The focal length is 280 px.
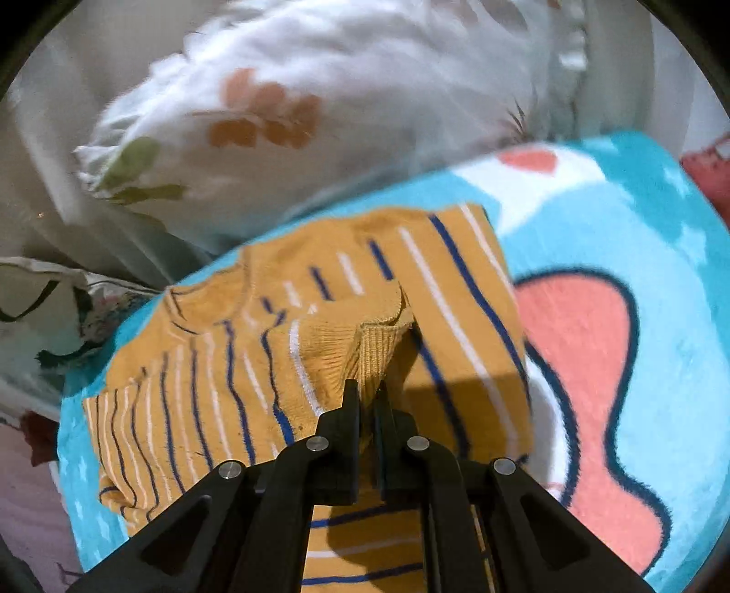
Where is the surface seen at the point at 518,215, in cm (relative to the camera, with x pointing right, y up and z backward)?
(13.6, 8.4, -20.5)

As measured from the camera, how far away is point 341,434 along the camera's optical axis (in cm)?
8.0

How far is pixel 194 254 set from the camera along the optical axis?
29.5cm

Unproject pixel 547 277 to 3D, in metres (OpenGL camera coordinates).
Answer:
(0.143, 0.027, -0.180)

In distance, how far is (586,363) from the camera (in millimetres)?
148

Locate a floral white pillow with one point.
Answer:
(319, 100)

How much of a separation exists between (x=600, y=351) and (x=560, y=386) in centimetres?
4.4

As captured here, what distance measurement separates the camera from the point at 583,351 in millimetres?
152

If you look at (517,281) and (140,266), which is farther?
(140,266)

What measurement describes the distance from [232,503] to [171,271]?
0.350m

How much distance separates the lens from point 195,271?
32.0 centimetres

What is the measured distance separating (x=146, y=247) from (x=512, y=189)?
0.398 meters

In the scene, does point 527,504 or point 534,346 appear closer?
point 527,504

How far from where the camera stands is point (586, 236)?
176mm

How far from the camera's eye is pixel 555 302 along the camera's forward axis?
171mm

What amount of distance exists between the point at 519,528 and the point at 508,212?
0.774ft

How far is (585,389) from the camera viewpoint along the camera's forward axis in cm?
14.2

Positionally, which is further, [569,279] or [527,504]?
[569,279]
